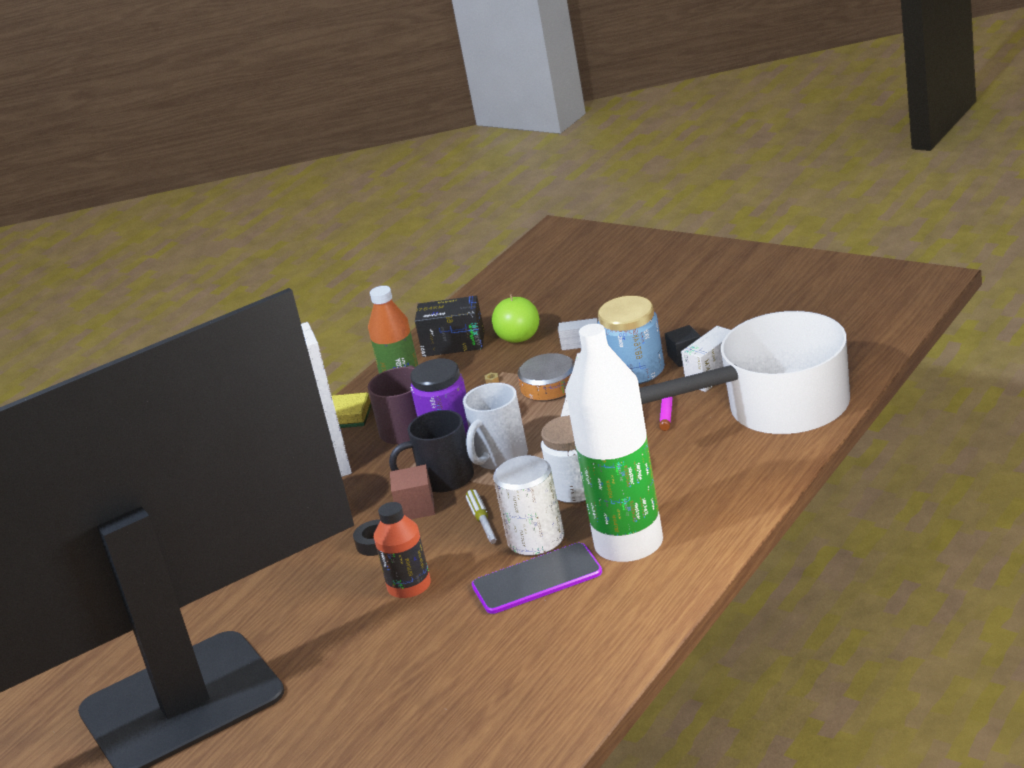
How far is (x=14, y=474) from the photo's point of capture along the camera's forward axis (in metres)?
2.05

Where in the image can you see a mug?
[494,425]

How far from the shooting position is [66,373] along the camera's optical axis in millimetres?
4858

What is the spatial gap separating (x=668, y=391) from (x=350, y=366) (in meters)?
2.21

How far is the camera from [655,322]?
106.49 inches

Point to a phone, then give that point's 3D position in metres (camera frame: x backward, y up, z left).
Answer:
[536,578], at (-2.359, -0.243, -0.031)

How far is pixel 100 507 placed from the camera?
6.965 feet

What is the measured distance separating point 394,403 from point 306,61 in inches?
124.34

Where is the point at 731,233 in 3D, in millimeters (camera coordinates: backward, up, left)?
(-4881, 389, -567)

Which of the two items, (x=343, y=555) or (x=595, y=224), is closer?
(x=343, y=555)

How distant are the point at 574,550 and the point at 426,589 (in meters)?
0.19

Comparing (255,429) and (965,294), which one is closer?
(255,429)

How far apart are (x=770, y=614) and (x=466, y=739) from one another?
1.49 metres

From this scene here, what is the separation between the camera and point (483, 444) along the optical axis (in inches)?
101.80

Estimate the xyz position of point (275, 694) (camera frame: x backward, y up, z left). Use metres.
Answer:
(-2.248, -0.369, 0.281)

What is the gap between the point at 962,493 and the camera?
3.74 m

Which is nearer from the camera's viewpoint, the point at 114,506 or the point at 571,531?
the point at 114,506

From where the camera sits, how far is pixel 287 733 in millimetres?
2198

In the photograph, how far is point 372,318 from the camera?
274.6cm
